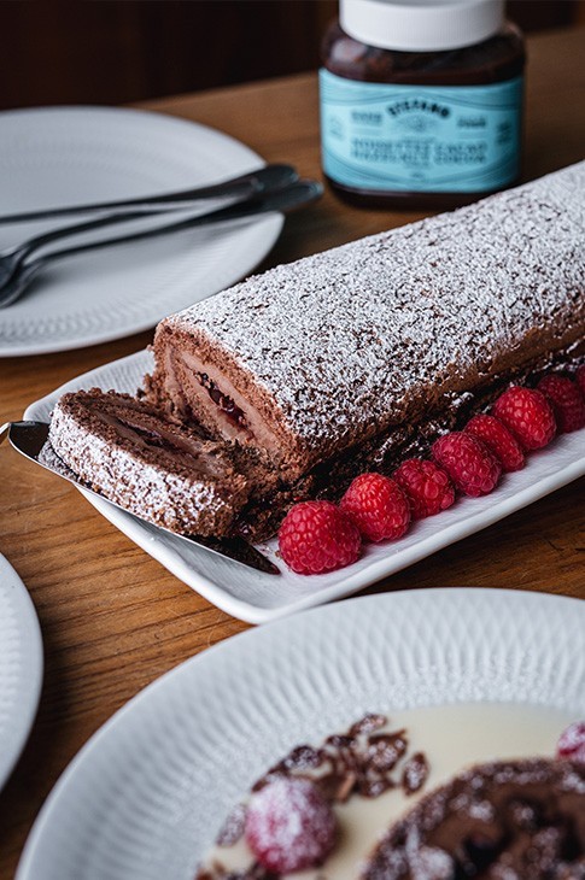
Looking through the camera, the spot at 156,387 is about 22.2 inches away.
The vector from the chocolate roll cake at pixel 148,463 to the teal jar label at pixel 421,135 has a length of 8.8 inches.
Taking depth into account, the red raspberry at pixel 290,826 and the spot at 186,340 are 7.3 inches apart.
